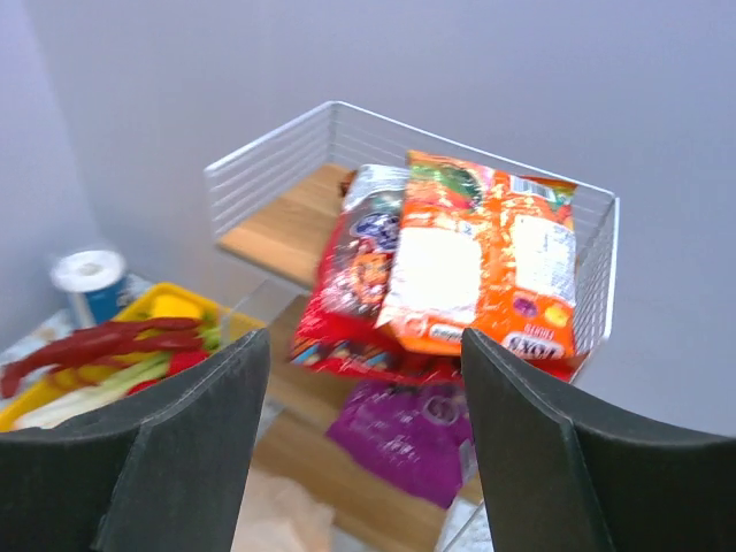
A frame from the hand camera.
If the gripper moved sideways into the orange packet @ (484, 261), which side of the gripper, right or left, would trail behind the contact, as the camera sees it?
Left

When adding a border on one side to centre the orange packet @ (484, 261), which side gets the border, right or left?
Right

